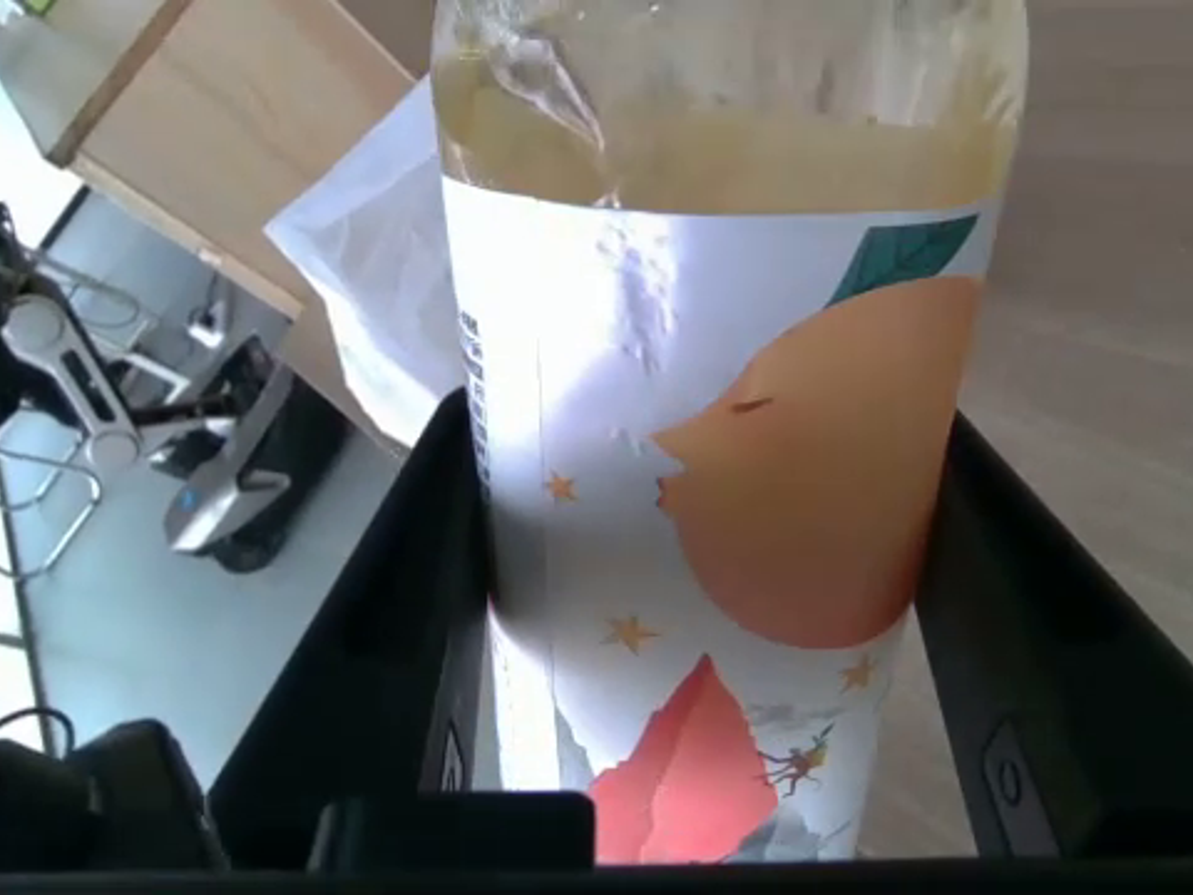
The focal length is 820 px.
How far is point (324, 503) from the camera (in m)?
2.29
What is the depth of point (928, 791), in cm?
34.5
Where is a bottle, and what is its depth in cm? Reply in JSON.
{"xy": [709, 401], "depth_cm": 7.9}
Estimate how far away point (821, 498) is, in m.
0.08
